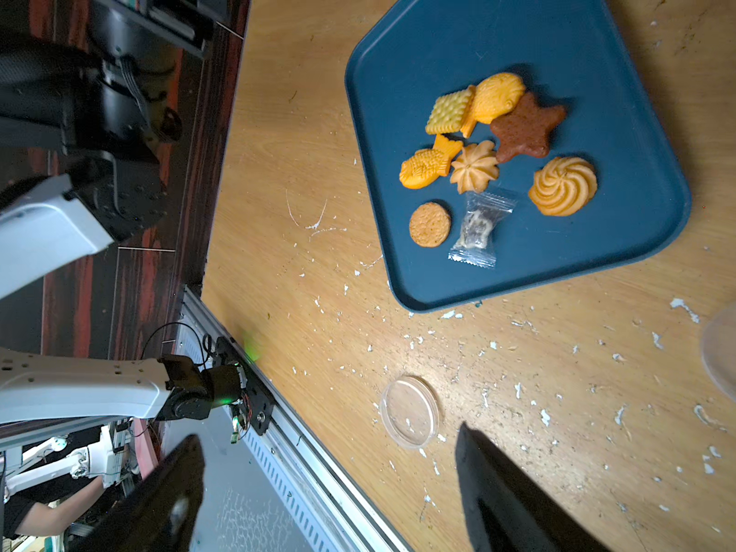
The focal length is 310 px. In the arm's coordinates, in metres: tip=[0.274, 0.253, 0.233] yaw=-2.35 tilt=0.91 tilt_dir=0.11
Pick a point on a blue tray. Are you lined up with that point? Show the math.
Blue tray: at (439, 44)
Where the gripper would land if it went straight down: (521, 353)
Gap right in the image ≈ -0.063 m
Gap up in the image ≈ 0.278 m
Image right, in the arm's axes = (cos(yaw), sin(yaw)) = (cos(-2.35), sin(-2.35)) = (-0.703, -0.711)
Image up, in the arm's axes = (-sin(yaw), cos(yaw)) = (0.711, -0.703)
Move = gap right * image right + gap up * image up = -0.063 * (-0.703, -0.711) + 0.278 * (0.711, -0.703) = (0.242, -0.151) m
New position = tip + move = (0.274, 0.253) + (0.242, -0.151) = (0.516, 0.102) m
Length of the move = sqrt(0.242^2 + (-0.151)^2) = 0.285 m
Lined up (within 0.02 m)? 0.285 >= 0.02, so no
